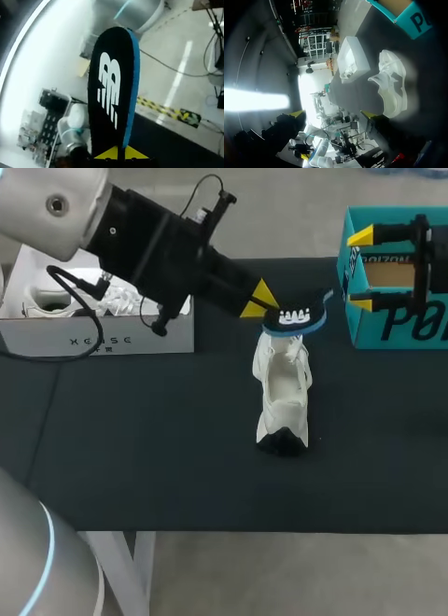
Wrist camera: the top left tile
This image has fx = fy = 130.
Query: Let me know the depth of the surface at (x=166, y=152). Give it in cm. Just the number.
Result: 46.5
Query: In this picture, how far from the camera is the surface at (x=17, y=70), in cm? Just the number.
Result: 241.2
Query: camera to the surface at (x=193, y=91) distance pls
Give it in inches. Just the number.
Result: 47.6
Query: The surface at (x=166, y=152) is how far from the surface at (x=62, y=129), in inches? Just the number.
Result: 18.6
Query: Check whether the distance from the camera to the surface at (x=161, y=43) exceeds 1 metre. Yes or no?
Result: Yes
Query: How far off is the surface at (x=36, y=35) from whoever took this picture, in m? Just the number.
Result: 2.502
